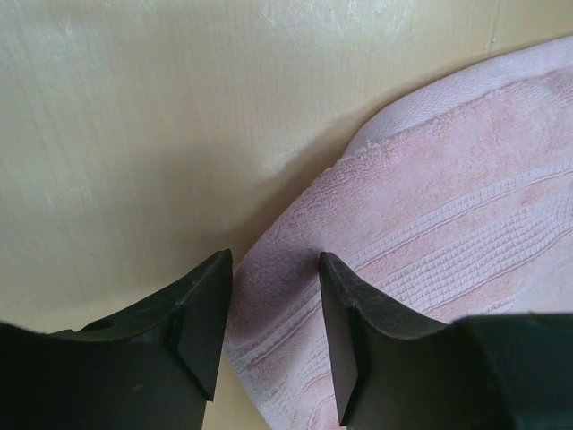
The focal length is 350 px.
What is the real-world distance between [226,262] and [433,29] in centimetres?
12.8

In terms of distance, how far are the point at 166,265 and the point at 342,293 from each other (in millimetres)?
87

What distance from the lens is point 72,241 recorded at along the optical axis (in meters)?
0.14

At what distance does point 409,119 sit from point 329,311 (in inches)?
3.42

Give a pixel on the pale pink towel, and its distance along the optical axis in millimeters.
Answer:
(448,233), 174 millimeters

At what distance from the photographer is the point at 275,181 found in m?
0.15

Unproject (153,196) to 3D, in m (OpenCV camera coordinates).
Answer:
(-0.053, -0.009, 0.138)

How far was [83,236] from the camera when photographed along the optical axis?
5.36 inches

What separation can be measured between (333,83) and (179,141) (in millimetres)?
65

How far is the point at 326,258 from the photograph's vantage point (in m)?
0.13

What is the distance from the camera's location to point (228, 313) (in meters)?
0.15

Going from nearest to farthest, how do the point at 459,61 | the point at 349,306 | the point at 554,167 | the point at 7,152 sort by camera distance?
the point at 349,306
the point at 7,152
the point at 459,61
the point at 554,167

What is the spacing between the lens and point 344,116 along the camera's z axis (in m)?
0.15

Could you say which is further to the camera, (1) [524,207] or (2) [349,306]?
(1) [524,207]

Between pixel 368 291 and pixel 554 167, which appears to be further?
pixel 554 167

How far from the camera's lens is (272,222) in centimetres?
15.8

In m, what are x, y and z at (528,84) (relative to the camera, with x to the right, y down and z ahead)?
(0.111, -0.063, 0.160)

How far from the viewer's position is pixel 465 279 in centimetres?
18.3
